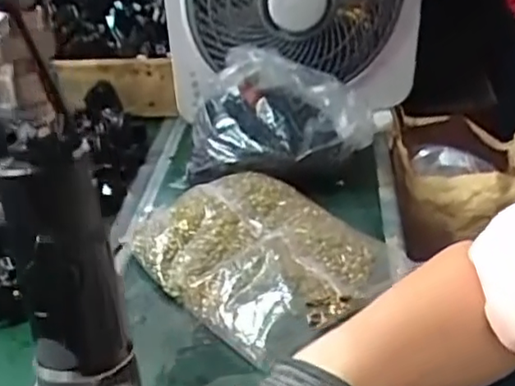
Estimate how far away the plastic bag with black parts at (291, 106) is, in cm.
74.2
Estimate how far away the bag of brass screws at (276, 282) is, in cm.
63.1
